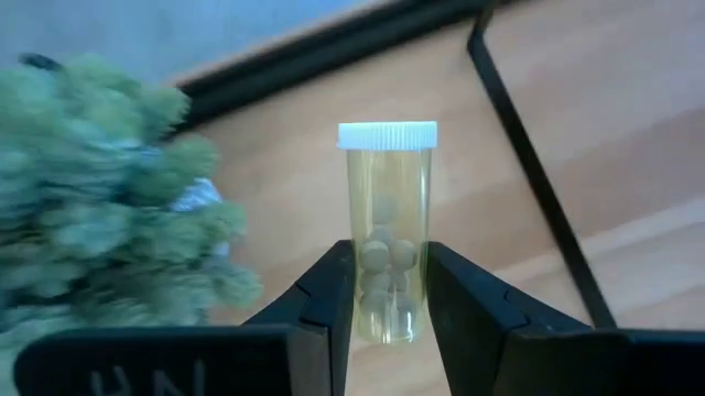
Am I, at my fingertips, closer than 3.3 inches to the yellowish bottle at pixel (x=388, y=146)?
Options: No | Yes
Yes
